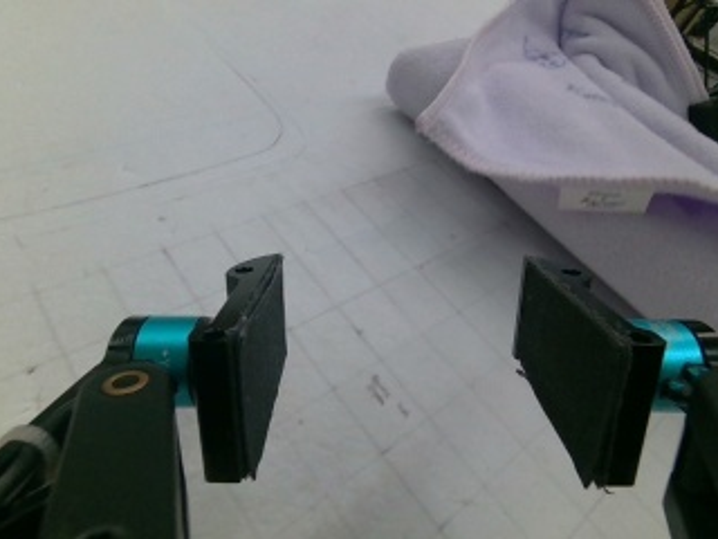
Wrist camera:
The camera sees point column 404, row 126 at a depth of 25.6 cm.
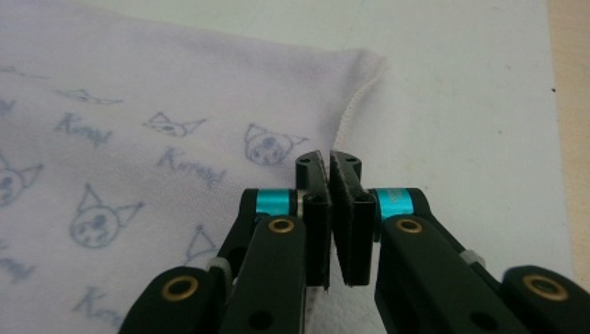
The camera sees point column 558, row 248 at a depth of 12.3 cm.
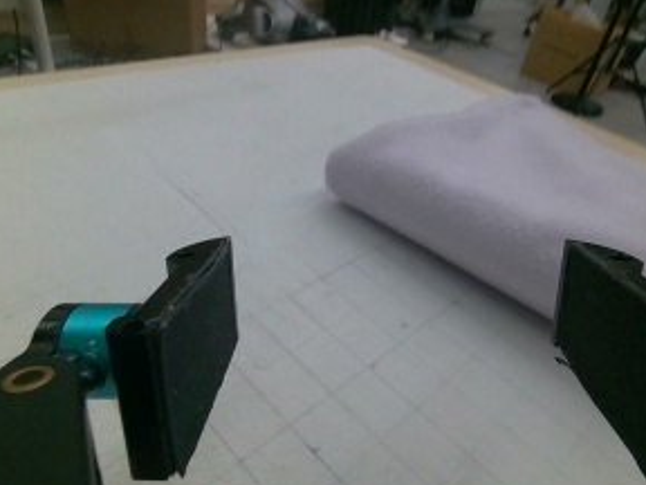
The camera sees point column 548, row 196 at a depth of 22.8 cm.
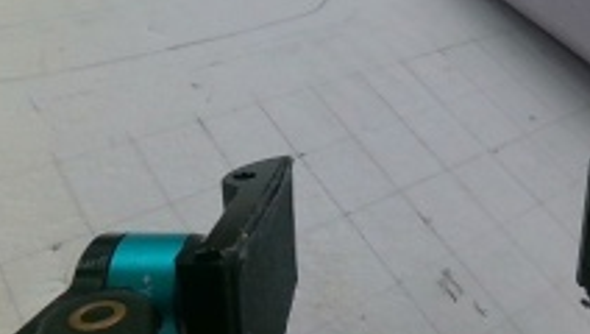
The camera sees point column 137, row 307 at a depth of 7.2 cm.
